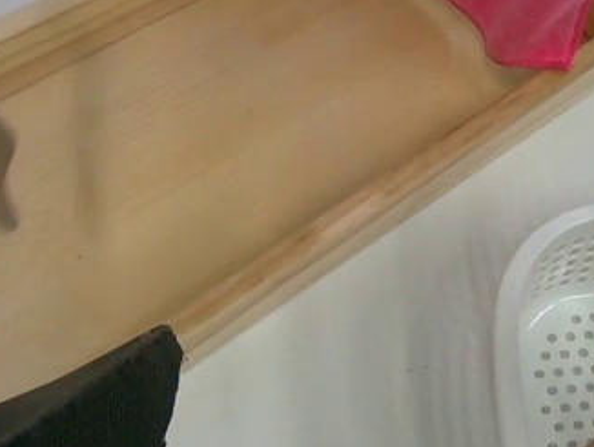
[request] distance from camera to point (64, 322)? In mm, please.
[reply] I'd say 429 mm.
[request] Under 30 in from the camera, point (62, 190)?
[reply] yep
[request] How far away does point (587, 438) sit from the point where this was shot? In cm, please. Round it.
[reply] I'd estimate 39 cm.
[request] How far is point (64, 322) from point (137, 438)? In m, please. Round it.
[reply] I get 0.32 m.
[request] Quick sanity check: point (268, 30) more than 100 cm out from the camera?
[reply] nope
